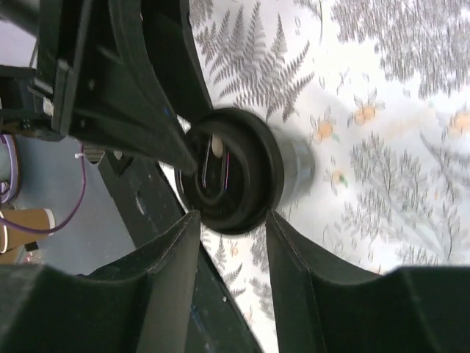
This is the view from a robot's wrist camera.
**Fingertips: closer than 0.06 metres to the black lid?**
Yes.

